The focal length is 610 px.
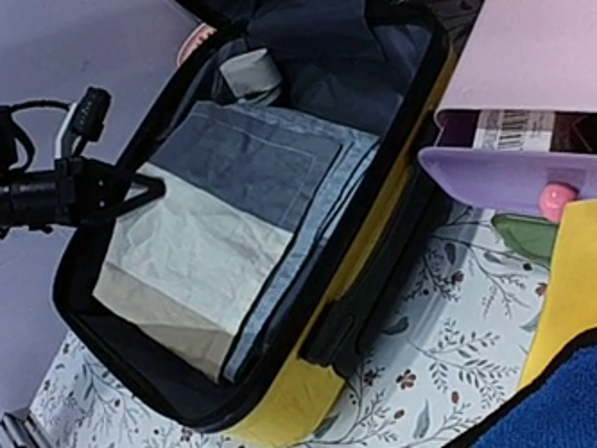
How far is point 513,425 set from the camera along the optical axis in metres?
0.176

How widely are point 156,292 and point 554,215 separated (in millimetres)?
418

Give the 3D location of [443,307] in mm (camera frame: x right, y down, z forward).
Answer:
(119, 69, 491)

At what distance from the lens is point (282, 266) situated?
1.821 ft

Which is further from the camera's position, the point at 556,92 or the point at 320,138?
the point at 320,138

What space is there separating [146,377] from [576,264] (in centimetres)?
40.1

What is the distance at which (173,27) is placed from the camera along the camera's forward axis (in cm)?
97.3

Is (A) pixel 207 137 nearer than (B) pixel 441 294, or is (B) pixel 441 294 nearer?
(B) pixel 441 294

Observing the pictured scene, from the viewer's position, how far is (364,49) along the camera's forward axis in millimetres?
599

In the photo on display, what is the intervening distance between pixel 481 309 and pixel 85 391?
0.540 m

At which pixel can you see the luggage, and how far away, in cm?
(311, 393), 45.5 cm

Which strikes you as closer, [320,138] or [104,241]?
[320,138]

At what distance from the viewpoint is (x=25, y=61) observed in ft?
2.700

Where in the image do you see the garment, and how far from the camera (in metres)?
(212, 223), 0.634 metres

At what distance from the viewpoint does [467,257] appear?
500mm

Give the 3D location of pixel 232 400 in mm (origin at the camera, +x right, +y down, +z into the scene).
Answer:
(-46, 123, 411)

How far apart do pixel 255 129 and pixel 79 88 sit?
381 millimetres

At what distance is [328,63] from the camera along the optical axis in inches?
26.59

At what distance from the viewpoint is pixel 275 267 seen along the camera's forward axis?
556 millimetres
